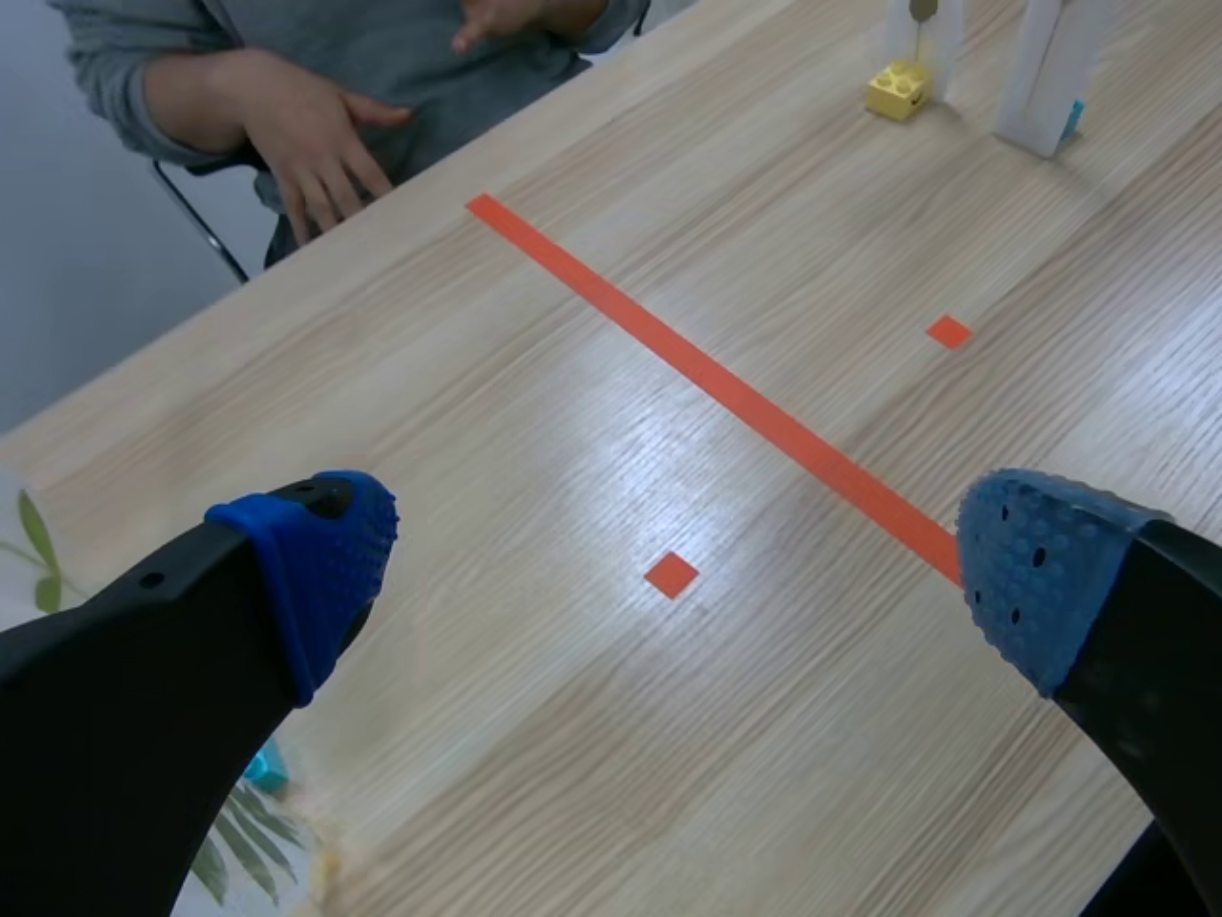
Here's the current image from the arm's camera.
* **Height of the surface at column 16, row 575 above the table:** 104 mm
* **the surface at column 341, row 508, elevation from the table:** 269 mm
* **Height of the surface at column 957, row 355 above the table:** 0 mm
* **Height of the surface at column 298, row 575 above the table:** 272 mm
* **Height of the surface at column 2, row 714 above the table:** 299 mm
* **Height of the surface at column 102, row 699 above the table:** 290 mm
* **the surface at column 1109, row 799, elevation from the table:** 0 mm
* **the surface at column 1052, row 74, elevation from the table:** 49 mm
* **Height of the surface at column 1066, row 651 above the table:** 255 mm
